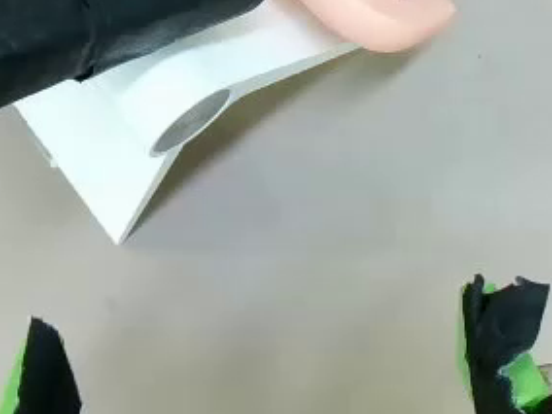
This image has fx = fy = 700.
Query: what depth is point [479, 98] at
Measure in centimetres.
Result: 23.7
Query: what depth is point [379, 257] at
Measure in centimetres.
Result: 23.9
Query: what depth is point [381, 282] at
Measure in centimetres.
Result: 23.9
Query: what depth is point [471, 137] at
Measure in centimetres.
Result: 23.7
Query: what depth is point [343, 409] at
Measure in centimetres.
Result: 24.0
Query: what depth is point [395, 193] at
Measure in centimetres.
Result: 23.9
